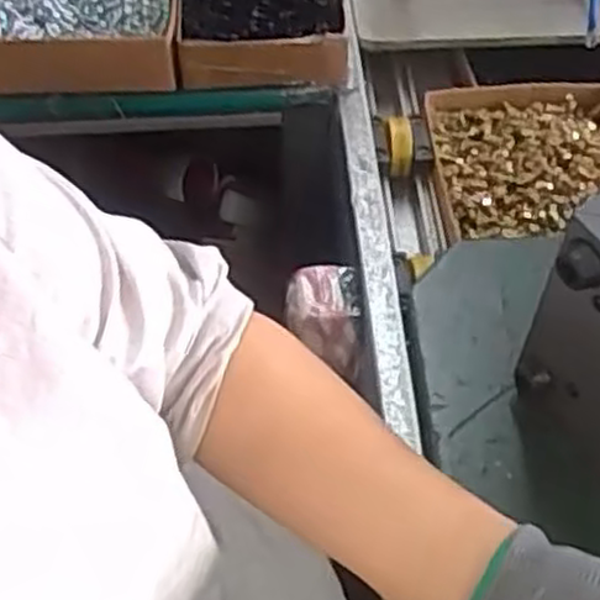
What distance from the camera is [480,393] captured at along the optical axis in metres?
0.55

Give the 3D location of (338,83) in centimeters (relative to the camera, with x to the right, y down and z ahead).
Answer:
(3.1, -16.8, 70.1)

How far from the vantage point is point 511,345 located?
565 millimetres

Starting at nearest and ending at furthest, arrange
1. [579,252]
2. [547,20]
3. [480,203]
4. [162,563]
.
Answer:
[162,563], [579,252], [480,203], [547,20]

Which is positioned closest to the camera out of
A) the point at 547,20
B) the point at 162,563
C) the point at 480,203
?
the point at 162,563

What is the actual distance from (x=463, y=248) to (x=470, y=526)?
28.1 cm

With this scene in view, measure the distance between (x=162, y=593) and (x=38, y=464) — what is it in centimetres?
8.9

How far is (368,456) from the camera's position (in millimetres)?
407

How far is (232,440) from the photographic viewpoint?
17.33 inches

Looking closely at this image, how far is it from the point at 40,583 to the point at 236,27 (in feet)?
1.64

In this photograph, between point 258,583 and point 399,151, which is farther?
point 399,151

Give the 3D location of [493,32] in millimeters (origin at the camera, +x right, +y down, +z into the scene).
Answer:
(163, -225, 755)

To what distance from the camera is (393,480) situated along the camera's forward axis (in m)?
0.40

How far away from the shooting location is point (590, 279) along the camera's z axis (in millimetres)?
438

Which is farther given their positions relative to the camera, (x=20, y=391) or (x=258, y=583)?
(x=258, y=583)

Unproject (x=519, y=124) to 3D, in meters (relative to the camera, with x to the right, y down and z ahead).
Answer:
(0.181, -0.145, 0.737)

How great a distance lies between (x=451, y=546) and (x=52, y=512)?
6.31 inches

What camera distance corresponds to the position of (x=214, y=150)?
1156 mm

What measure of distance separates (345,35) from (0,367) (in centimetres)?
45.2

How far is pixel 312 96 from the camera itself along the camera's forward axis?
2.335 feet

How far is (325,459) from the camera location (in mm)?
413

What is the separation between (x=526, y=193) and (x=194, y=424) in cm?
36.7

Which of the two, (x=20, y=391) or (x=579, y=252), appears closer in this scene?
(x=20, y=391)
